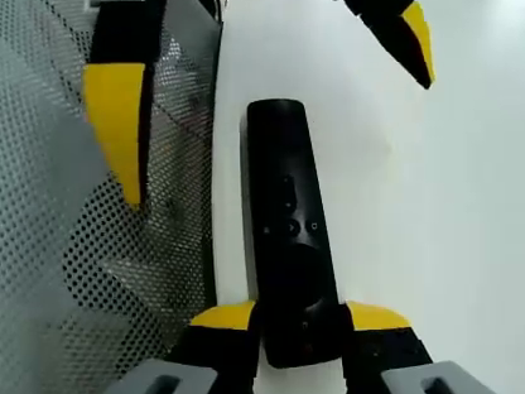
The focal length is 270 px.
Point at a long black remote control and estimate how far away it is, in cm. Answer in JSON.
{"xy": [298, 299], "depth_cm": 11.6}
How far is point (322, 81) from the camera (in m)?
0.193
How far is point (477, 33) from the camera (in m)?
0.245
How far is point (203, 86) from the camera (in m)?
0.196
